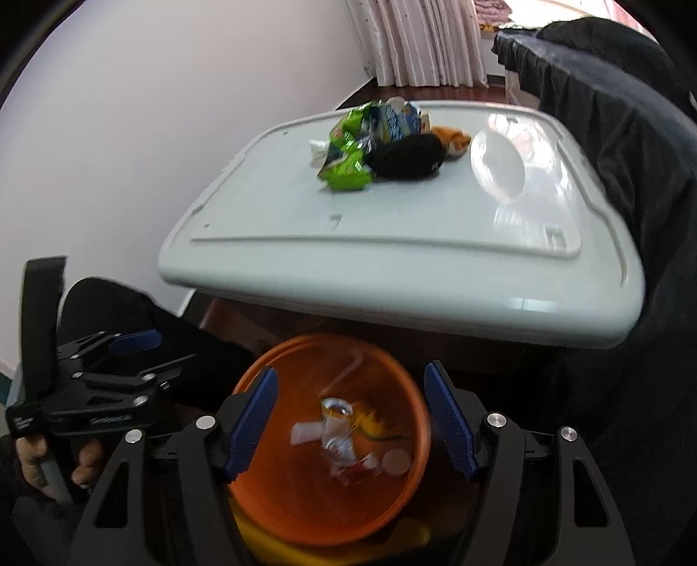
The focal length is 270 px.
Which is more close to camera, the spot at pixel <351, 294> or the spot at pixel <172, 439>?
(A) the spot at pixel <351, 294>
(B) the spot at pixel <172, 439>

B

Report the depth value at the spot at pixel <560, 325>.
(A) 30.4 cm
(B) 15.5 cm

B

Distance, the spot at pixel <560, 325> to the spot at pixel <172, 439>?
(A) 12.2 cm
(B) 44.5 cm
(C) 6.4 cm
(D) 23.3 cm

D

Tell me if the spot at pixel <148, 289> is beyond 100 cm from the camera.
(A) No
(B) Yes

A

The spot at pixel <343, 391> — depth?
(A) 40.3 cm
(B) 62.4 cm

A

